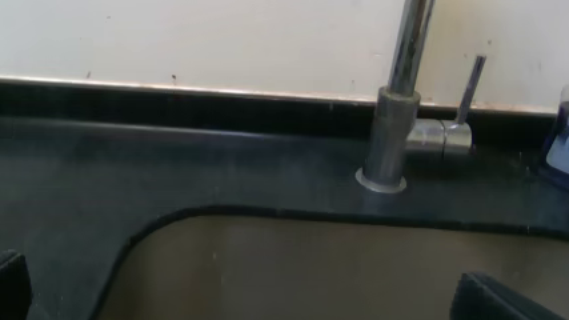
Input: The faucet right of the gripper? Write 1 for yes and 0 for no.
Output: 1
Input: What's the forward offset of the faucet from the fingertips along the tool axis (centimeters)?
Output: 27.9 centimetres
